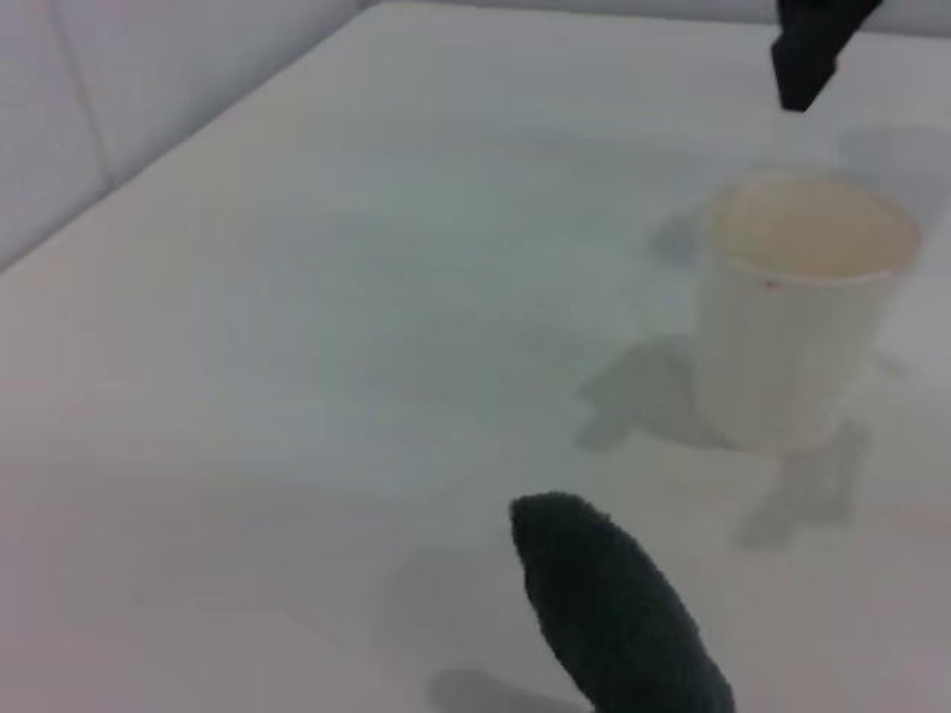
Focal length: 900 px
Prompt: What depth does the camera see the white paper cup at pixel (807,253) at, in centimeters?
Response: approximately 33.2 cm

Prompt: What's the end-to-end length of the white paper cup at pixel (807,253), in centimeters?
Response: approximately 10.0 cm

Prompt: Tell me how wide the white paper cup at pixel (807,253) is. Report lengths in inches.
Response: approximately 2.4 in

